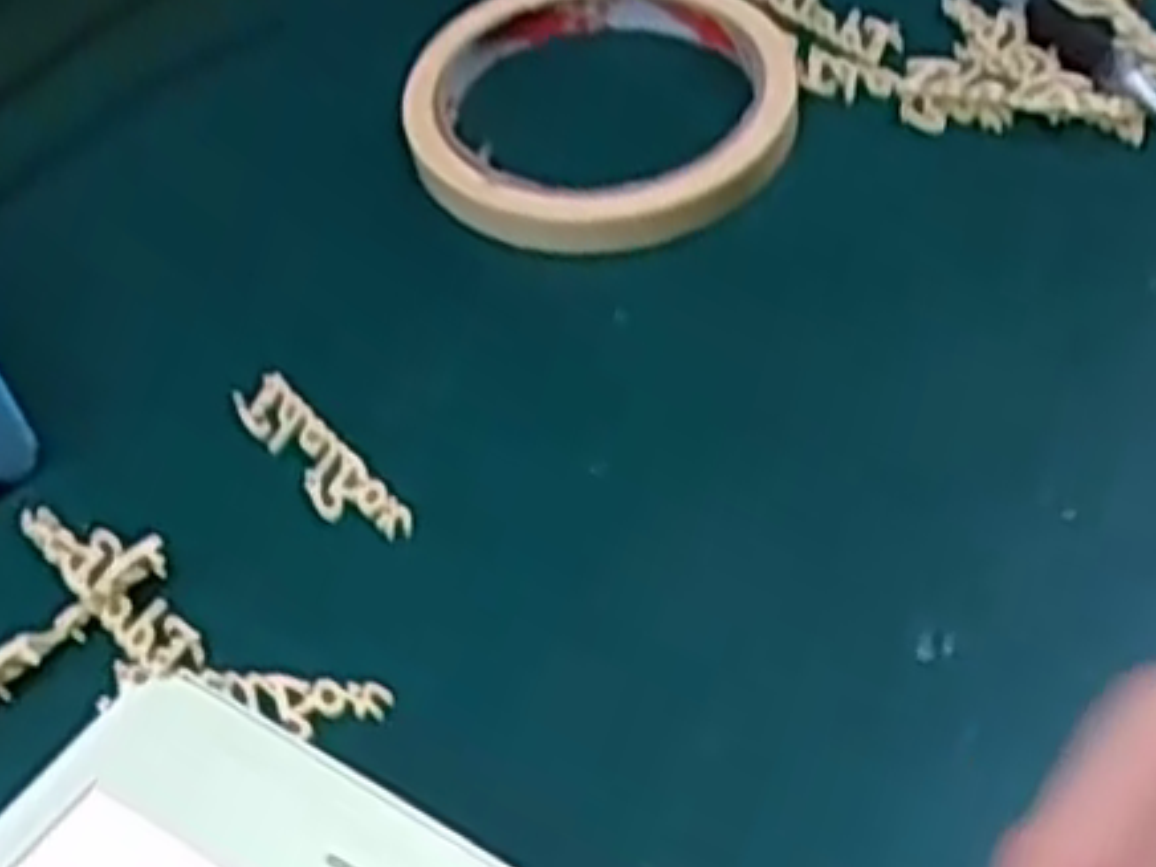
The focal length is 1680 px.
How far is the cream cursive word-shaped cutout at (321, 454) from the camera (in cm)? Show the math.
Edges: (258, 382), (407, 539)
Real span ≈ 4.6 cm
Span in the image = √((407 - 258)² + (539 - 382)²) = 216 px
Depth = focal length · real span / span in the image = 1680 · 4.6 / 216 = 35.8 cm
